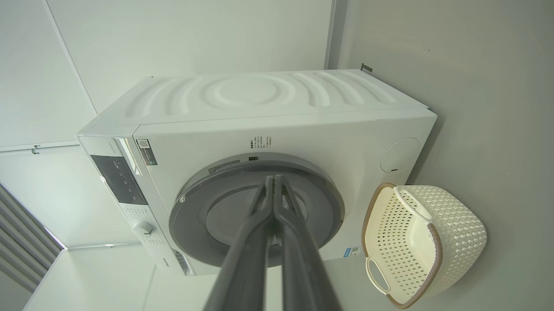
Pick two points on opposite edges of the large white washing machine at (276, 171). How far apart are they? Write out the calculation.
Real size: about 68.4 cm
Endpoints: (101, 179), (412, 166)
Size in the image = sqrt((412 - 101)^2 + (179 - 166)^2) = 311 px
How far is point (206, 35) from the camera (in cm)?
81.1
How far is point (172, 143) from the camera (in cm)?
40.1
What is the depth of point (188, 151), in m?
0.409
